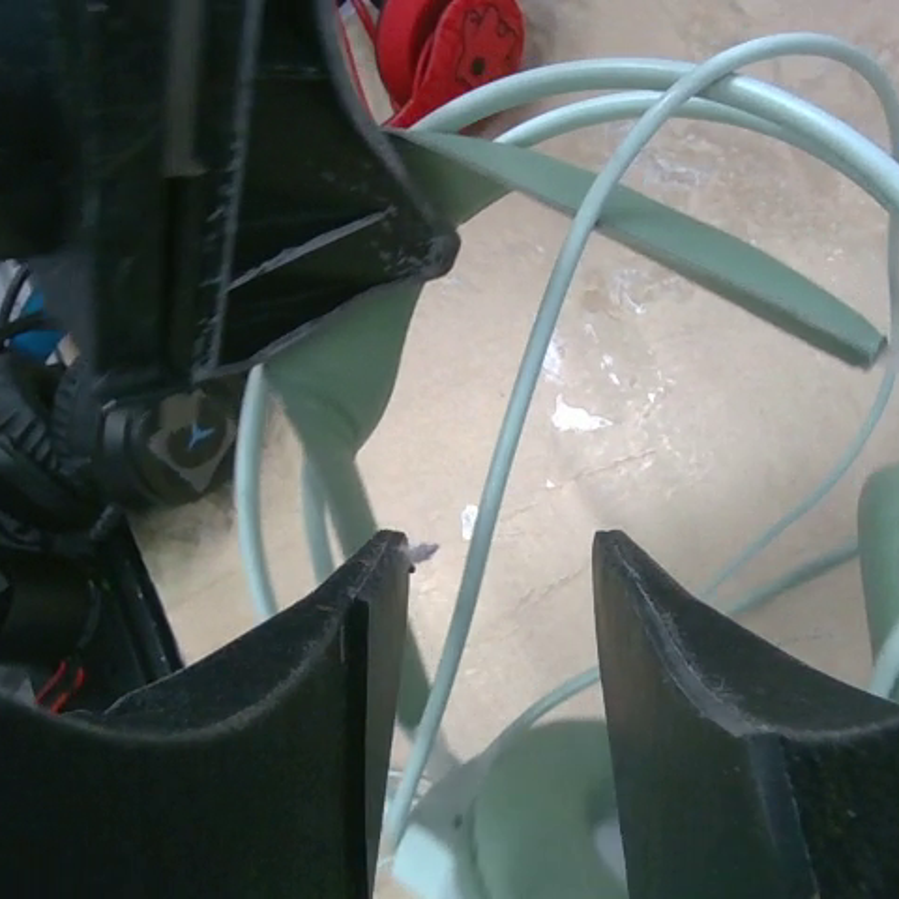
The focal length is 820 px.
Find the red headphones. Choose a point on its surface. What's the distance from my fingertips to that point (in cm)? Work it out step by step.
Where the fingertips would meet: at (498, 546), depth ≈ 15.0 cm
Red headphones: at (450, 42), depth ≈ 40.0 cm
Forward = object depth − fingertip depth = 40.0 − 15.0 = 25.0 cm
Right of the fingertips ≈ -2.7 cm
Down from the fingertips ≈ -22.3 cm
Total distance = √(forward² + right² + down²) = √(25.0² + (-2.7)² + (-22.3)²) = 33.6 cm
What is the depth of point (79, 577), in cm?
44.5
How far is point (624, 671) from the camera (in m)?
0.110
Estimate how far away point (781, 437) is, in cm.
36.4
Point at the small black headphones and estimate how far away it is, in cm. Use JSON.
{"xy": [70, 457], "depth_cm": 38.7}
